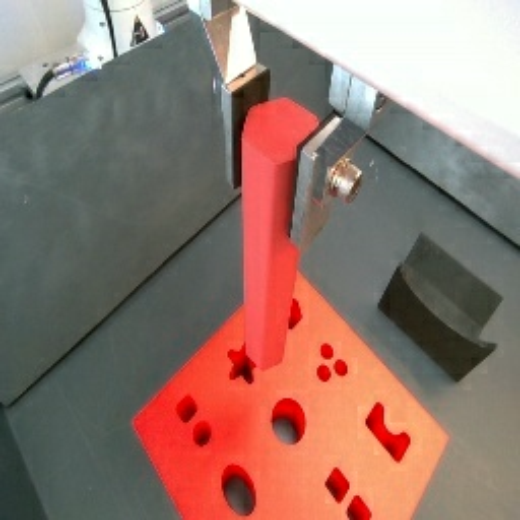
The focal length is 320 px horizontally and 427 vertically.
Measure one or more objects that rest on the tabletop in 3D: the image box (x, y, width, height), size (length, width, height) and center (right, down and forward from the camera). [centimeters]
- black curved block: [380, 236, 122, 144], [11.7, 10.7, 6.4], [24.1, 3.8, 42.2] cm

